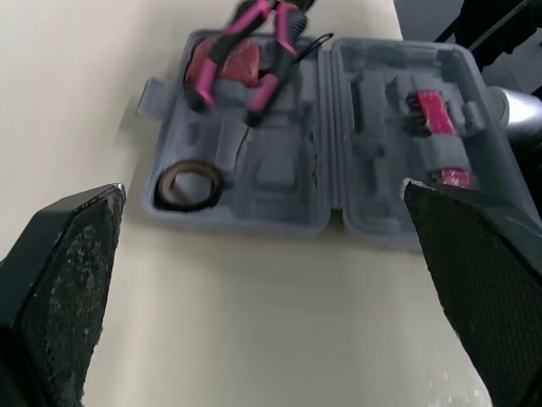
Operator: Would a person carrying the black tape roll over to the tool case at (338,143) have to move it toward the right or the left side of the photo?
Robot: right
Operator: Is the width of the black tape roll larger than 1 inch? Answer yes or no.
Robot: yes
